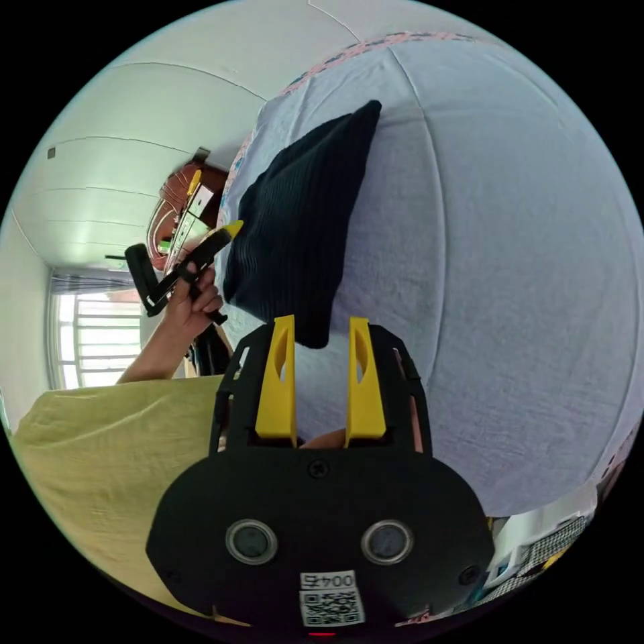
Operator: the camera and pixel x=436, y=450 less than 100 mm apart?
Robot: No.
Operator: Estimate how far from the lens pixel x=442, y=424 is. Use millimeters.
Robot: 147 mm.
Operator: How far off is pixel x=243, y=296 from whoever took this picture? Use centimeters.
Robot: 35.8 cm.
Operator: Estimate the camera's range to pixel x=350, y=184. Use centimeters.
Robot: 18.7 cm.
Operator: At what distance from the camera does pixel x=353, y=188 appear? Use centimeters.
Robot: 19.0 cm.
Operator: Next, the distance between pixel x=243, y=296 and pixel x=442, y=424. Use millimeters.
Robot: 385 mm.
